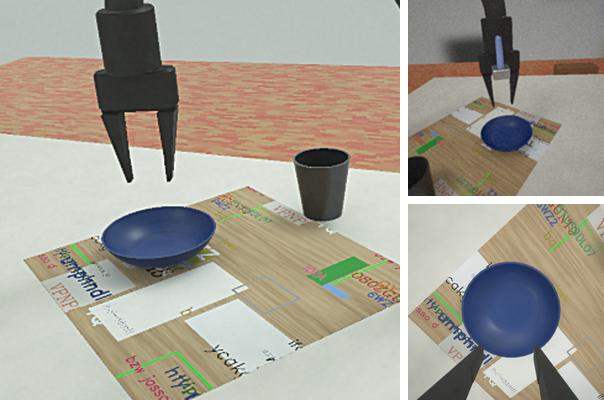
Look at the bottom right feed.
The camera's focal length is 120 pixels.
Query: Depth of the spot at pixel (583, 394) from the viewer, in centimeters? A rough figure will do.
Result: Approx. 27 centimeters.
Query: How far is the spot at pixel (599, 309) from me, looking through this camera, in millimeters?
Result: Approx. 228 millimeters.
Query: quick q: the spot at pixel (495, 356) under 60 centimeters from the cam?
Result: Yes.
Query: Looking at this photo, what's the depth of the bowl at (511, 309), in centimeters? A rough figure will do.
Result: Approx. 24 centimeters.
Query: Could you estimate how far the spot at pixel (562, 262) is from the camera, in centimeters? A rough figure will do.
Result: Approx. 22 centimeters.
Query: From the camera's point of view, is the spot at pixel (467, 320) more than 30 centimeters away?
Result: No.
